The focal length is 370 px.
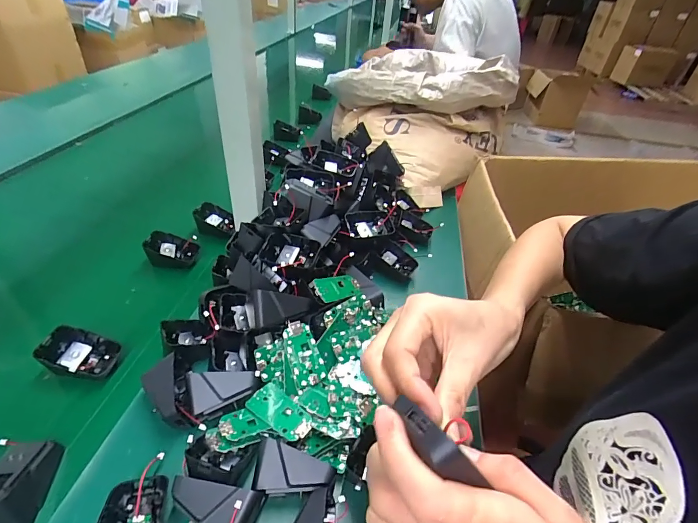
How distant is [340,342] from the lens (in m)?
0.40

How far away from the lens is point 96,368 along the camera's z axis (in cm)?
38.9

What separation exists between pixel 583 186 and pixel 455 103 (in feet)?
0.96

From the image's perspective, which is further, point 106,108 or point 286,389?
point 106,108

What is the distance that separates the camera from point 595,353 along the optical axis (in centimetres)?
41.7

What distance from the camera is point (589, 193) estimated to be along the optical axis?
708 millimetres

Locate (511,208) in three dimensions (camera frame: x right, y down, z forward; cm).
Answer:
(32.4, -10.6, 73.1)

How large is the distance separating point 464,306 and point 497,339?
0.092 ft

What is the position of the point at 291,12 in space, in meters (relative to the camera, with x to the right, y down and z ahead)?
(-0.319, -1.379, 2.027)

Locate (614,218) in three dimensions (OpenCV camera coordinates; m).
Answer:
(0.242, -0.040, 0.333)

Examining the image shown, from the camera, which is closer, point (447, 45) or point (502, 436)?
point (502, 436)

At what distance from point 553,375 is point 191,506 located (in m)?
0.40

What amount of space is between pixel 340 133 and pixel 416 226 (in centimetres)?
32.2

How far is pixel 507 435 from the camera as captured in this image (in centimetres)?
49.0

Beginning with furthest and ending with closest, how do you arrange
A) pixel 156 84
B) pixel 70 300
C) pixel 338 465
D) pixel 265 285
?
pixel 156 84 → pixel 70 300 → pixel 265 285 → pixel 338 465

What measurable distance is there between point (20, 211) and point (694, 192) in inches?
49.48

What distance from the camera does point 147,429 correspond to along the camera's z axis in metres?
0.34

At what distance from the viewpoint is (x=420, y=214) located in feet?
2.09

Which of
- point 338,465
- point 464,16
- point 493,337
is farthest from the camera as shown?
point 464,16

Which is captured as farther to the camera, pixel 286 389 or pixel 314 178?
pixel 314 178

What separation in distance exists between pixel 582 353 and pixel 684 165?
496mm

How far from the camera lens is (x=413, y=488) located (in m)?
0.14

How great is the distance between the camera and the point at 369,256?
53.2cm
